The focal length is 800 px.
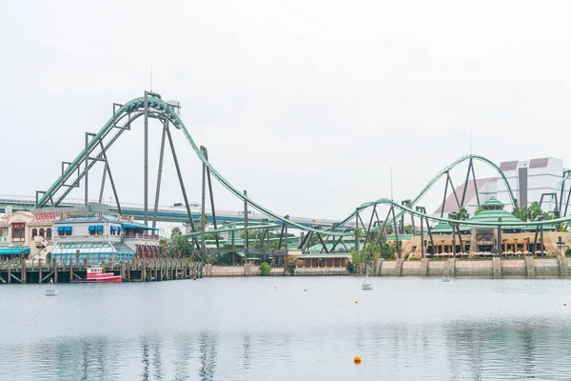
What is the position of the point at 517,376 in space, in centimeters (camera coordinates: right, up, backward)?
(1002, -804, -3456)

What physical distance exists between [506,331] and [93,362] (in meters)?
26.2

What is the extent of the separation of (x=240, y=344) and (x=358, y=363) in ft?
32.4

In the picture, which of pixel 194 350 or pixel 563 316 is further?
pixel 563 316

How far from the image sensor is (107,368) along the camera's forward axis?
38.1m

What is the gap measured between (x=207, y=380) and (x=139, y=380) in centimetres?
304

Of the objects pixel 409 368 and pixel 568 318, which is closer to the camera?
pixel 409 368

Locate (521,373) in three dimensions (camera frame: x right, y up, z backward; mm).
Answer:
(10410, -8064, -35188)

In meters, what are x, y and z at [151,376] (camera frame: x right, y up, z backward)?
(-5.96, -8.29, -35.62)

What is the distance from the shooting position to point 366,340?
47.4 m

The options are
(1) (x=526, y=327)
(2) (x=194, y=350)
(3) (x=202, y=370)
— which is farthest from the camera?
(1) (x=526, y=327)

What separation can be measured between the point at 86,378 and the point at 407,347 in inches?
707

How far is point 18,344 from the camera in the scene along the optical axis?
4706cm

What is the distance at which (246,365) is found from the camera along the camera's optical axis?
38.7 metres

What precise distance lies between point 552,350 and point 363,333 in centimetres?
1288

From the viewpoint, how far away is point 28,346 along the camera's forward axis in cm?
4619

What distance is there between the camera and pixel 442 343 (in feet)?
150

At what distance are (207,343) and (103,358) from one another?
7468 mm

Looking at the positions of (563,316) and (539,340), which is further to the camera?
(563,316)

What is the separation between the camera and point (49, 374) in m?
36.3

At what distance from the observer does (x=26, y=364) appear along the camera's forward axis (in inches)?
1547

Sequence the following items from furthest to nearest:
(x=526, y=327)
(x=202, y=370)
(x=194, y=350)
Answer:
(x=526, y=327) > (x=194, y=350) > (x=202, y=370)

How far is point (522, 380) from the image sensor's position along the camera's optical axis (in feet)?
110
